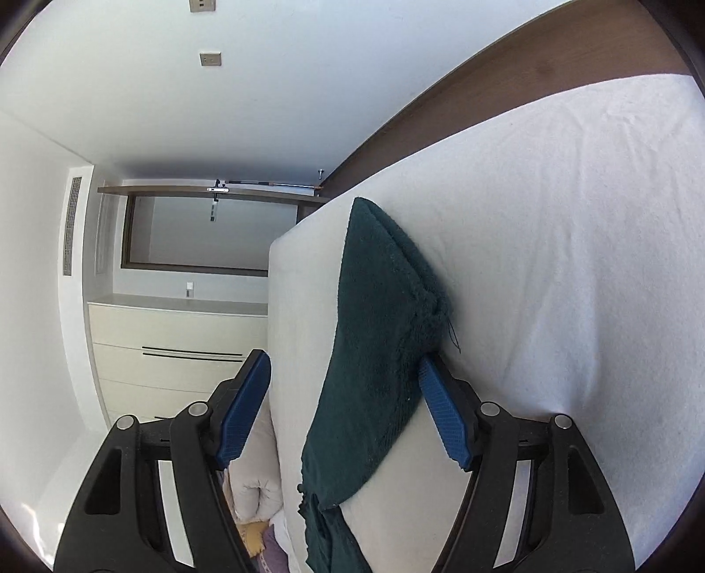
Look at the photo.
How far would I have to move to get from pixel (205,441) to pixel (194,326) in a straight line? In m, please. about 2.684 m
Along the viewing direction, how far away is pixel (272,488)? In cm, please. about 122.3 cm
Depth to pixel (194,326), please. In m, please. about 2.307 m
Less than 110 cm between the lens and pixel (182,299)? no
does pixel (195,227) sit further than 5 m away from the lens no
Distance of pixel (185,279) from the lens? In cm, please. about 275.6 cm
